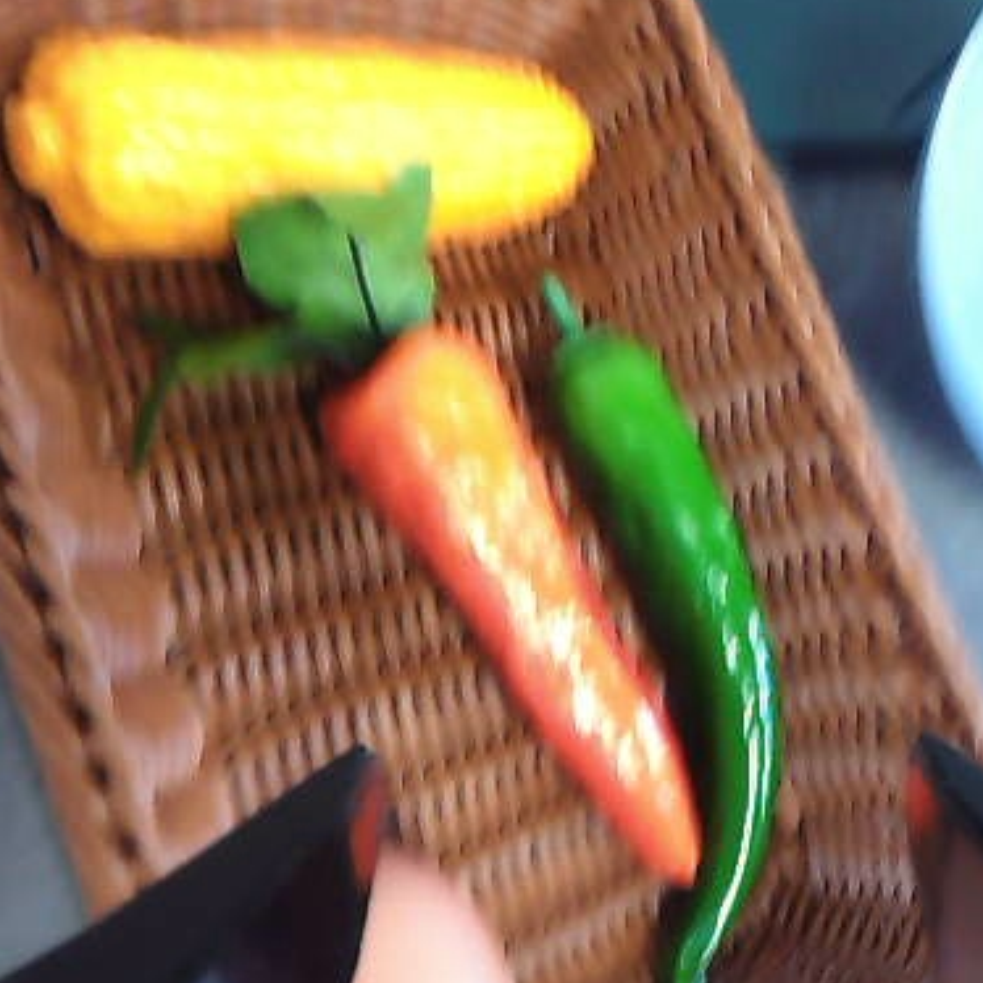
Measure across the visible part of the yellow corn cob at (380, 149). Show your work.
Real size: about 13.2 cm
Opposite edges: (8, 141), (589, 154)
Apparent size = sqrt((589 - 8)^2 + (154 - 141)^2) = 581 px
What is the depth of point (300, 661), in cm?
26.9
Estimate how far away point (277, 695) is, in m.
0.265
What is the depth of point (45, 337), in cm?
24.3
